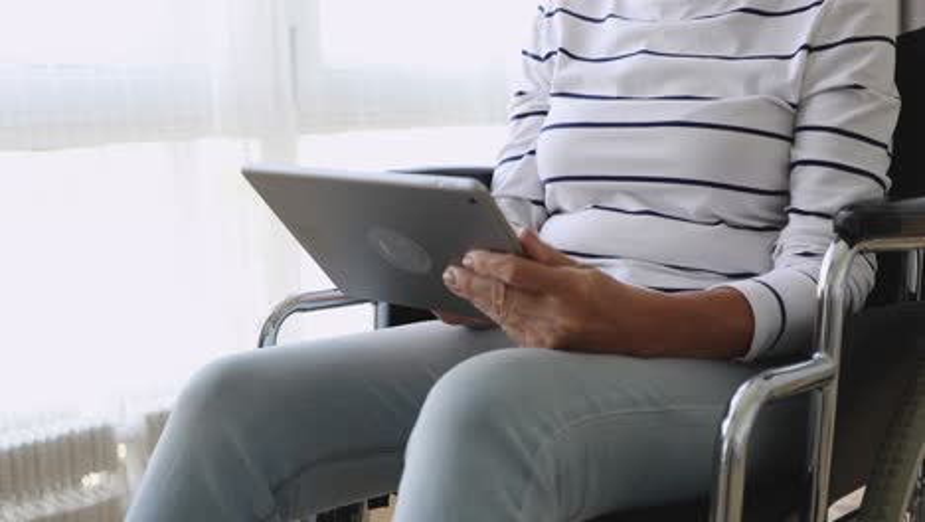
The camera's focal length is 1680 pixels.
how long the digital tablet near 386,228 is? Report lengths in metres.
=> roughly 0.225 m
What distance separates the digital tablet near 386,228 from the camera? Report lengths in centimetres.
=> roughly 131.2 cm
